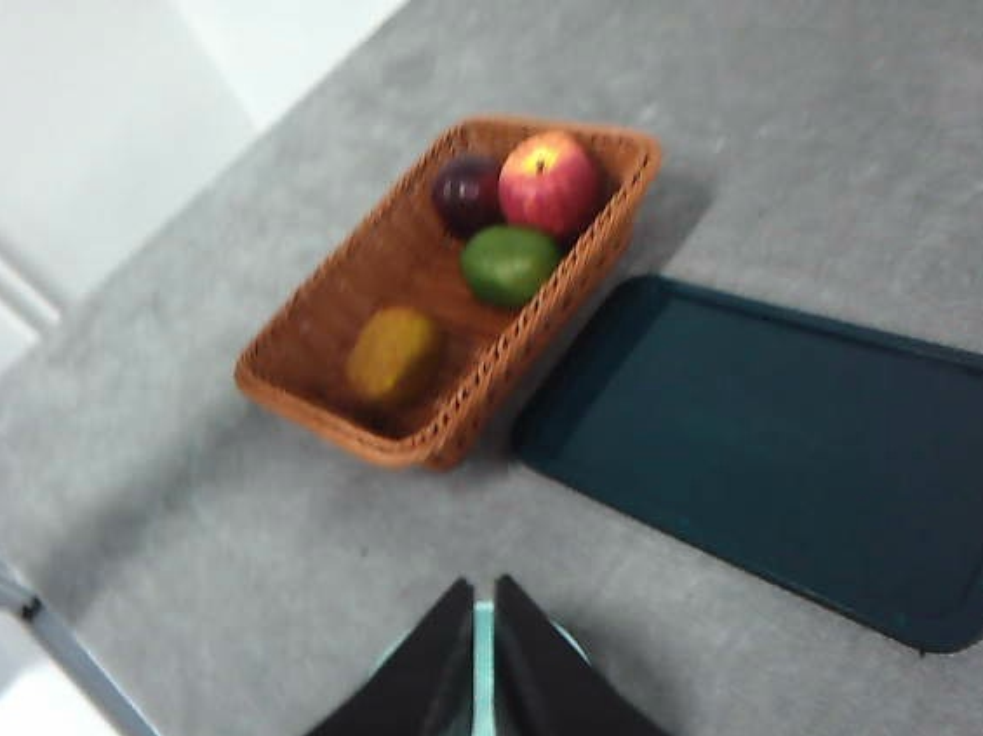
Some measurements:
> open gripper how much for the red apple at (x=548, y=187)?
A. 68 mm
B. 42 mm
A
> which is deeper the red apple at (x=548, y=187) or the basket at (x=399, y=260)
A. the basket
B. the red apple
A
